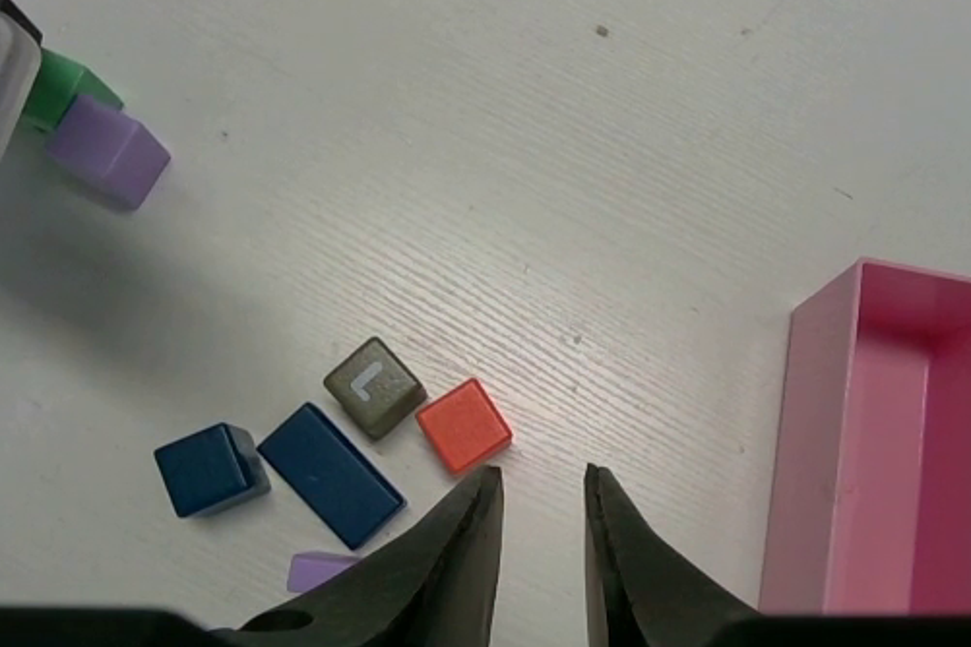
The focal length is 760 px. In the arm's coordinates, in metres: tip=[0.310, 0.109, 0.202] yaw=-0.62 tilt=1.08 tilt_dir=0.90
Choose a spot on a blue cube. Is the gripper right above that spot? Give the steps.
Blue cube: pixel (210, 467)
Spot straight below the gripper: (519, 519)
Gap right in the picture ~ -0.124 m
Gap up in the picture ~ 0.017 m
Picture right, in the arm's axes = (cos(yaw), sin(yaw)) = (cos(-0.62), sin(-0.62)) = (0.814, -0.581)
Picture up, in the arm's axes = (-sin(yaw), cos(yaw)) = (0.581, 0.814)
Move = gap right * picture right + gap up * picture up = -0.124 * (0.814, -0.581) + 0.017 * (0.581, 0.814) = (-0.091, 0.086) m
New position = tip + move = (0.310, 0.109) + (-0.091, 0.086) = (0.219, 0.195) m
Length of the move = sqrt((-0.091)**2 + 0.086**2) = 0.125 m
Lined up (within 0.02 m)? 0.125 >= 0.02, so no
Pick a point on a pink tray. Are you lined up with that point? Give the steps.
Pink tray: pixel (904, 417)
Spot straight below the gripper: (519, 519)
Gap right in the picture ~ 0.180 m
Gap up in the picture ~ 0.049 m
Picture right, in the arm's axes = (cos(yaw), sin(yaw)) = (cos(-0.62), sin(-0.62)) = (0.814, -0.581)
Picture up, in the arm's axes = (-sin(yaw), cos(yaw)) = (0.581, 0.814)
Move = gap right * picture right + gap up * picture up = 0.180 * (0.814, -0.581) + 0.049 * (0.581, 0.814) = (0.175, -0.065) m
New position = tip + move = (0.310, 0.109) + (0.175, -0.065) = (0.485, 0.044) m
Length of the move = sqrt(0.175**2 + (-0.065)**2) = 0.187 m
Lined up (within 0.02 m)? 0.187 >= 0.02, so no
